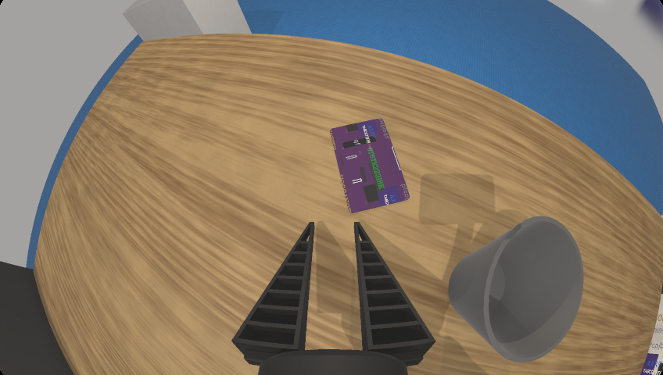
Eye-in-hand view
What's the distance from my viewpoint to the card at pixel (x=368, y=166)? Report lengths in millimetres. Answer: around 207 mm
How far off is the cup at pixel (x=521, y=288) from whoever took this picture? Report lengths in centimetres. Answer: around 13.1 cm
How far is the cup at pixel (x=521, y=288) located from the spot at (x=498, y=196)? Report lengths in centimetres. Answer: around 8.9 cm
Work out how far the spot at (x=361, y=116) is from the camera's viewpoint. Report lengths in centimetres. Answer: around 22.7 cm
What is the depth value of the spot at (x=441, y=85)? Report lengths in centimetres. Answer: around 23.1 cm
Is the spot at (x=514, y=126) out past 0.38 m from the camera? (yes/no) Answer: no
